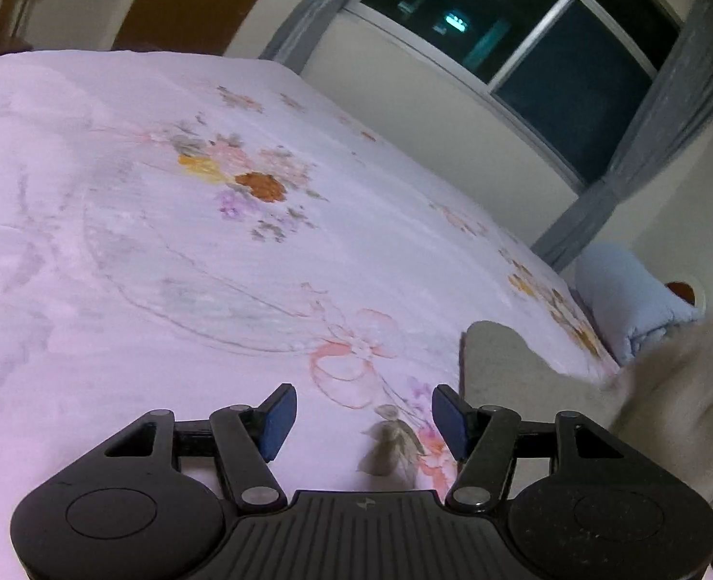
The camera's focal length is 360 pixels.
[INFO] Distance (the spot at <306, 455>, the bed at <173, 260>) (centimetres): 14
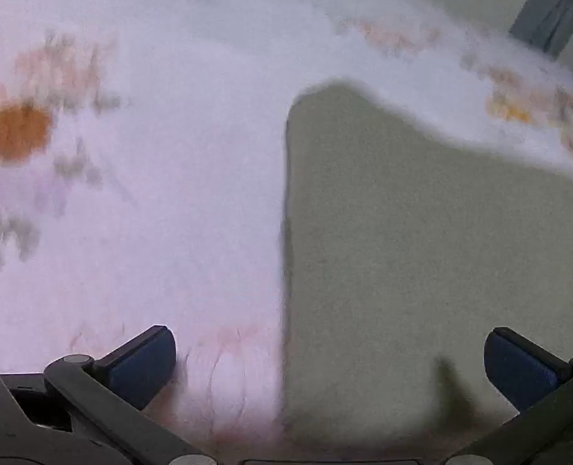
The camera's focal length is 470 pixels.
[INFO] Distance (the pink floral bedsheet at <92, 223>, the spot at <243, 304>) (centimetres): 9
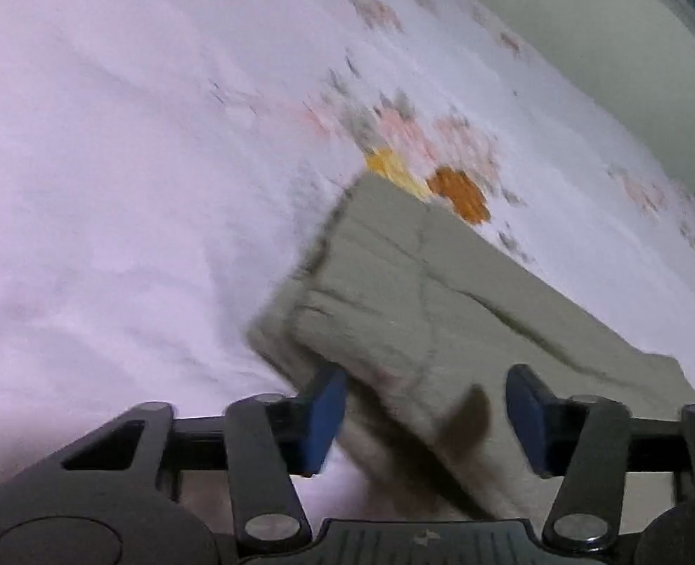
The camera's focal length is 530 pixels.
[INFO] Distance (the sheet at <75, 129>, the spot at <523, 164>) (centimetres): 45
